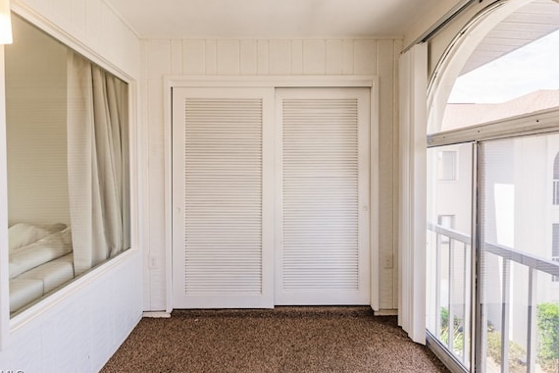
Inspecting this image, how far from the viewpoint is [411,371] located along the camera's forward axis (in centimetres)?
213

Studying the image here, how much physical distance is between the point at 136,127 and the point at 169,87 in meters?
0.45

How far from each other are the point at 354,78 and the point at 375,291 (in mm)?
1912

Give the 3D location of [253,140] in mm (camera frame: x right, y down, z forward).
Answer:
(-238, -415, 2814)

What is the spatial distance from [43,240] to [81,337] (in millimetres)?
631

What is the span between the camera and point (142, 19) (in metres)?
2.37

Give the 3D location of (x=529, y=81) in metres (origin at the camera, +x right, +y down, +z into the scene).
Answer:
(1.20, -0.50, 1.53)

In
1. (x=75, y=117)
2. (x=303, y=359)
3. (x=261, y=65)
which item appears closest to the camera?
(x=75, y=117)

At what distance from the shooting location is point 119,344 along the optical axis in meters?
2.32

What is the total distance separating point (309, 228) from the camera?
9.50 feet

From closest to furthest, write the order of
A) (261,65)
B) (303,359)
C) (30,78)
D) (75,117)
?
1. (30,78)
2. (75,117)
3. (303,359)
4. (261,65)

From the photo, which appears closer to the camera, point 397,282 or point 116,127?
point 116,127

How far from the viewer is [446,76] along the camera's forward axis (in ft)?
7.43

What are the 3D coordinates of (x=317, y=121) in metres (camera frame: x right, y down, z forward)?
(0.34, -0.60, 2.85)

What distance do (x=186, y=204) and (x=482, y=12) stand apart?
99.2 inches

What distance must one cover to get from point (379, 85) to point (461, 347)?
2.11m

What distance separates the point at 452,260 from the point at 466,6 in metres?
1.71

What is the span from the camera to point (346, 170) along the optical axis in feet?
9.45

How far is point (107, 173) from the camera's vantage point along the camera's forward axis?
2174mm

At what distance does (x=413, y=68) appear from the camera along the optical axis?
2355 mm

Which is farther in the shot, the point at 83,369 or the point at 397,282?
the point at 397,282

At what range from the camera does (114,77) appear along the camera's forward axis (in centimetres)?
235
